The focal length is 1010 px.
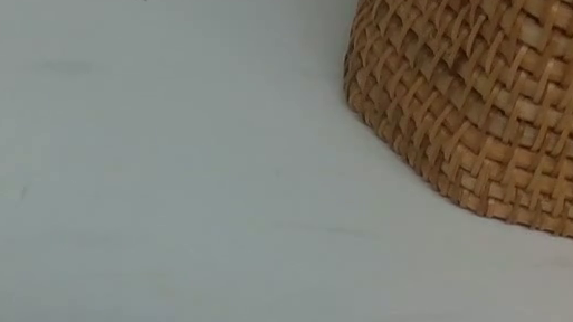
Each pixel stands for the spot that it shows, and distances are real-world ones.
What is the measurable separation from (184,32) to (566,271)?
150mm

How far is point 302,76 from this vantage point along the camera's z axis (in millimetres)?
354

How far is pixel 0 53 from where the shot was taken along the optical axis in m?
0.326

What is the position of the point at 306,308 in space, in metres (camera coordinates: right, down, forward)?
(0.005, 0.040, 0.274)

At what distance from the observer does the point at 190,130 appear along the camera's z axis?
12.55 inches

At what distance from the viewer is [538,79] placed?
0.288 meters

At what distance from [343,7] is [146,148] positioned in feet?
0.393

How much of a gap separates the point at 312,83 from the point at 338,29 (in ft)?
0.123

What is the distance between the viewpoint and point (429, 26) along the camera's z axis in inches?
12.07

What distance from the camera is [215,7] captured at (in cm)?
37.3

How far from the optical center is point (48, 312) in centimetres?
25.2

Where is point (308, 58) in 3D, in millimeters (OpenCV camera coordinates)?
(8, -36, 363)

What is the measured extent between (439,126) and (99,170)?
0.103 metres

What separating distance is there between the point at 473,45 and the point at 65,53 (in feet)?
0.433

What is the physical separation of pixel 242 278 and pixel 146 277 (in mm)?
27

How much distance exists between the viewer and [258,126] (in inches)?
12.90

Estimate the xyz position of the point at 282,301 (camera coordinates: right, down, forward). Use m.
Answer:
(-0.001, 0.038, 0.274)

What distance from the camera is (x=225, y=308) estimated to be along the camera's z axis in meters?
0.267
